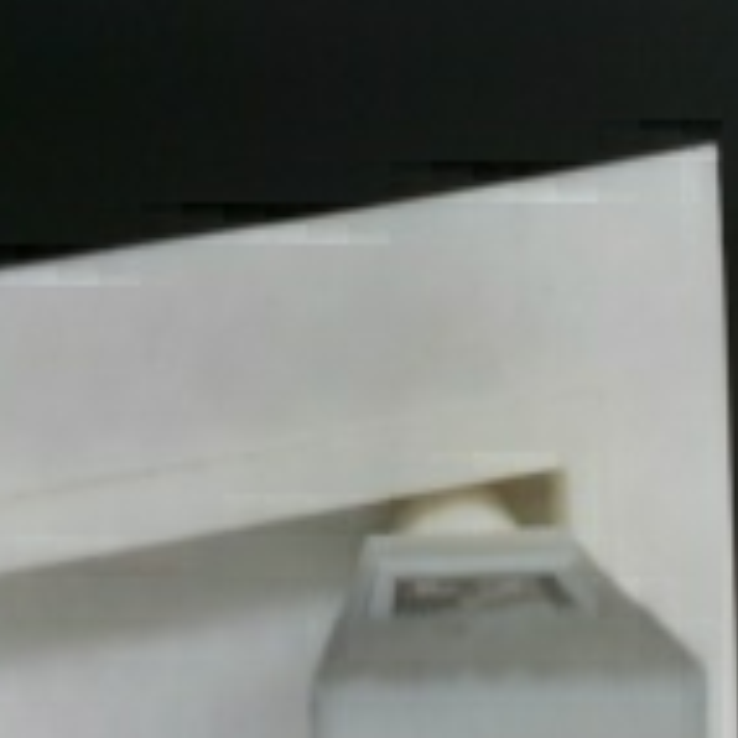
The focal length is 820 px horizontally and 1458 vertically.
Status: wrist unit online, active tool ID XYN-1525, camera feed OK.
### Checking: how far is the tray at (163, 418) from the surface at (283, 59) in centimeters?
4.7 centimetres.

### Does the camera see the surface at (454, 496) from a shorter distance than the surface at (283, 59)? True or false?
True.

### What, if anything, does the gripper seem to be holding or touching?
Can't tell; its tip hides any contact

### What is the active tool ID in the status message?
XYN-1525

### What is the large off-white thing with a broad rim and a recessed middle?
It looks like a shallow tray or open box.

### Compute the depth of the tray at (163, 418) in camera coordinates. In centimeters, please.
13.2 centimetres.

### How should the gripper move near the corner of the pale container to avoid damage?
Move slowly and keep clear of the raised rim so it doesn't bump or shove the container.

